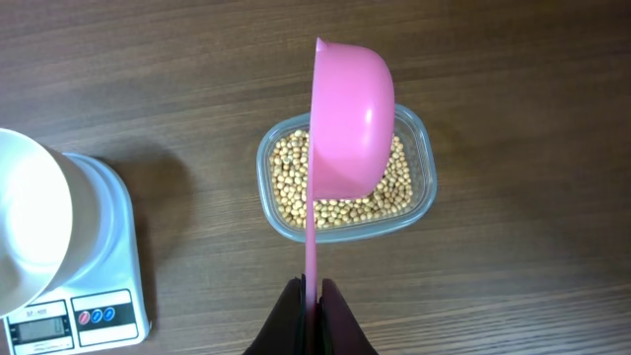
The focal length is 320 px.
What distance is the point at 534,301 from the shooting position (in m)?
0.339

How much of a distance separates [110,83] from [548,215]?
20.97 inches

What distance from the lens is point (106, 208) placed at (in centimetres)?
33.3

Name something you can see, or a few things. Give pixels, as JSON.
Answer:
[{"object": "clear tub", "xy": [426, 187]}]

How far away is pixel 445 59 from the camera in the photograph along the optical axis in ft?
1.220

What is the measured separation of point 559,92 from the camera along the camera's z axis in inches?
14.20

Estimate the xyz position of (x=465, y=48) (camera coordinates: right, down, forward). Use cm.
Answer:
(18.0, -15.0, 37.2)

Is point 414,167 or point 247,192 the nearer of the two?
point 414,167

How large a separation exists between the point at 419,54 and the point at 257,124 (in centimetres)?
20.7

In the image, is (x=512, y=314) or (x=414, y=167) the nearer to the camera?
(x=414, y=167)

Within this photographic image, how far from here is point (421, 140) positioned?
29.0cm

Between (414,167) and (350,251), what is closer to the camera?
(414,167)

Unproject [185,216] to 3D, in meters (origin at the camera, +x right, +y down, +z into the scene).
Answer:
(-0.145, 0.045, 0.367)

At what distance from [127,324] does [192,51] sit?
320 mm

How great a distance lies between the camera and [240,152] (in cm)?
37.2

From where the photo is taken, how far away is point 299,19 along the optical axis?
1.267 feet

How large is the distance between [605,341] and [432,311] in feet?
0.587

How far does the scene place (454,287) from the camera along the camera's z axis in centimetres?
34.4
